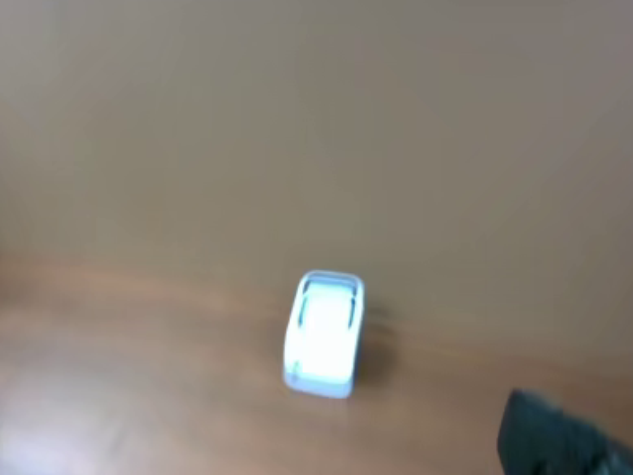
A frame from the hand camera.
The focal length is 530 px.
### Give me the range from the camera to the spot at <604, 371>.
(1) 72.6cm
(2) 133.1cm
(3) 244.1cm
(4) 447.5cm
1

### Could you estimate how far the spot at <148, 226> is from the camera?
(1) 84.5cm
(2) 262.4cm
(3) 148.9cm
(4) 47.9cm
1

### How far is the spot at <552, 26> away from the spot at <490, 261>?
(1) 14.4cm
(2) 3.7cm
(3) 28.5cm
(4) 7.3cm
3

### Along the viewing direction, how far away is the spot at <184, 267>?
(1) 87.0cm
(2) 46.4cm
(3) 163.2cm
1

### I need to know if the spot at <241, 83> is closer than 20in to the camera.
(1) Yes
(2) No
2

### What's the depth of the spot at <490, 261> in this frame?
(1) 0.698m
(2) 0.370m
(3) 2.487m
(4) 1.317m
1

